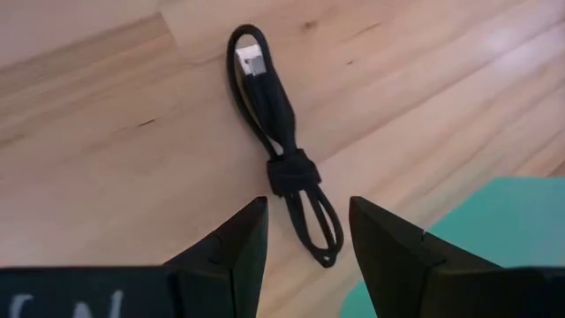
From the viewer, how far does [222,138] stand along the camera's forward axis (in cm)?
13.1

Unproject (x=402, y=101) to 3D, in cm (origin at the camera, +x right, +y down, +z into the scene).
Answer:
(7.1, -3.7, 17.3)

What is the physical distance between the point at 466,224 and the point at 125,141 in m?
0.22

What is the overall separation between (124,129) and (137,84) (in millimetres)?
19

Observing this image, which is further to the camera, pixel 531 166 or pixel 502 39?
pixel 531 166

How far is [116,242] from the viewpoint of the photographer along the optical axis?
0.12 metres

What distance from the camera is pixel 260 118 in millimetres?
126

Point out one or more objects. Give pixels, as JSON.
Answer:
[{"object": "USB cable", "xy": [282, 147]}]

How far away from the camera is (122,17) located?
112 millimetres

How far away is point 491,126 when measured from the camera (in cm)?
21.1

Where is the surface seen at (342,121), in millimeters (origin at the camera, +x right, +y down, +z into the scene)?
(32, -22, 157)

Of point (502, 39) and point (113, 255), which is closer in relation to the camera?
point (113, 255)

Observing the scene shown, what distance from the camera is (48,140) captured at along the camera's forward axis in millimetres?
106

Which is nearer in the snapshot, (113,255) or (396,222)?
(396,222)

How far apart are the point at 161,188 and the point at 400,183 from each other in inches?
5.41

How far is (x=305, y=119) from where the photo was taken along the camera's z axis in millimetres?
148

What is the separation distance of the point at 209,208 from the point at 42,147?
67 millimetres

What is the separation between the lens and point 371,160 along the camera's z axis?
0.17 metres
